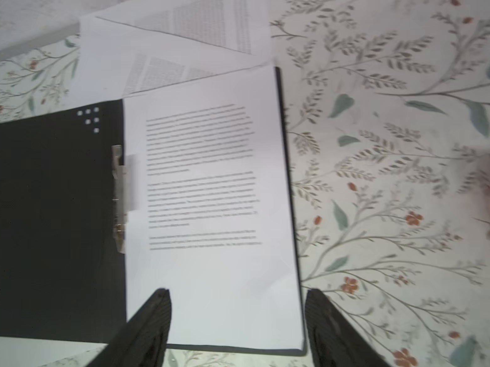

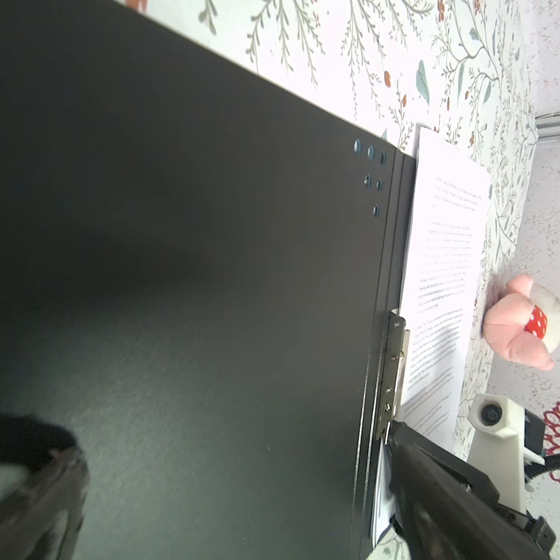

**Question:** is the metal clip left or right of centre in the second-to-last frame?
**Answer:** Left

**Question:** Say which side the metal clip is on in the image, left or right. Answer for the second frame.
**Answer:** Right

